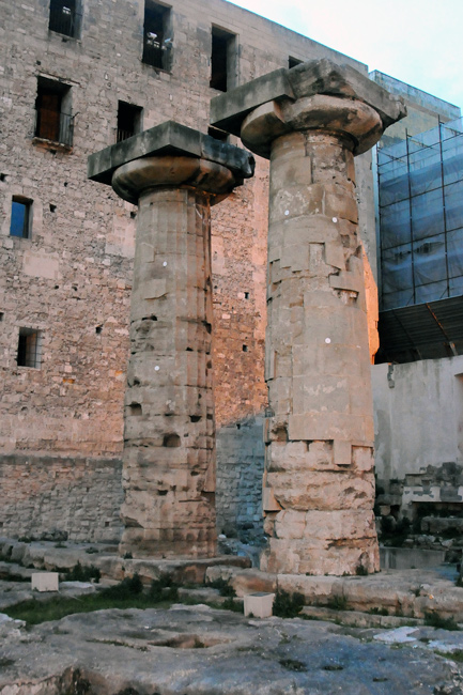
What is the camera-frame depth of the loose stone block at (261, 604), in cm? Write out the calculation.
Edges: (243, 605), (273, 605)
Physical span across the line of sight ≈ 26.7 cm
Span in the image = 273 − 243 = 30 px
Focal length ≈ 770 px
Distance = focal length × physical span ÷ span in the image = 770 × 26.7 ÷ 30 = 685.3 cm
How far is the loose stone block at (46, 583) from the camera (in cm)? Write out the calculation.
Edges: (31, 581), (59, 581)
Physical span across the line of sight ≈ 30.6 cm
Span in the image = 59 − 31 = 28 px
Distance = focal length × physical span ÷ span in the image = 770 × 30.6 ÷ 28 = 841.5 cm
